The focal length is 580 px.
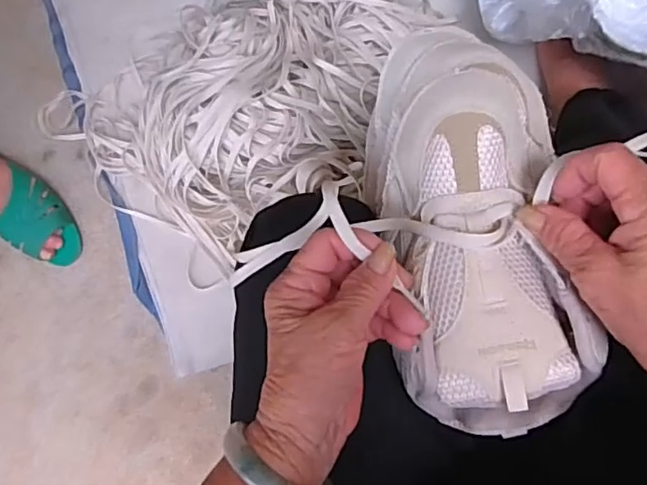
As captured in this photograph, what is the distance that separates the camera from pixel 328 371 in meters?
0.283

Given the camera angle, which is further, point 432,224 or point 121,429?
point 121,429

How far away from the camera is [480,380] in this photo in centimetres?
31.5

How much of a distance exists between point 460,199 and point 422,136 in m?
0.044

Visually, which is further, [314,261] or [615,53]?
[615,53]

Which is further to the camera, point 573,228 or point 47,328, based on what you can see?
point 47,328

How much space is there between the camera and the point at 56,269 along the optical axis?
82.1 cm

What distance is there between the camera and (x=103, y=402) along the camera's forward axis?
0.820m

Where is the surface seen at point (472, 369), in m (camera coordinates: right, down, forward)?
(0.081, 0.069, 0.316)

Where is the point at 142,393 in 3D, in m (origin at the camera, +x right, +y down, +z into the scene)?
(-0.257, 0.215, 0.825)

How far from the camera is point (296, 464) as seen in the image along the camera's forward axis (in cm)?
28.2

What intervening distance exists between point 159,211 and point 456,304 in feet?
1.830

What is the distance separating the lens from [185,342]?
80.8cm

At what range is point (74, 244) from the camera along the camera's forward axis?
81.9 centimetres

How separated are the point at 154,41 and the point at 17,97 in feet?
0.697

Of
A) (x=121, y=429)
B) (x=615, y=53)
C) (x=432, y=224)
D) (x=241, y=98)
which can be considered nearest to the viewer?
(x=432, y=224)

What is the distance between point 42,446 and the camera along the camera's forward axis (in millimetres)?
840

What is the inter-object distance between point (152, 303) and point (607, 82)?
626 millimetres

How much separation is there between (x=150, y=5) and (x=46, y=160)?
10.48 inches

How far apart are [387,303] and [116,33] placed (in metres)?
0.690

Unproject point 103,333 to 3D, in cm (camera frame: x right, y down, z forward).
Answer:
(-31.0, 12.9, 81.8)

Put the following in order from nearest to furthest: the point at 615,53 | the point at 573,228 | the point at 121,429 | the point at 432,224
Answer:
the point at 573,228
the point at 432,224
the point at 615,53
the point at 121,429

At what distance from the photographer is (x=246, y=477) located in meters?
0.279
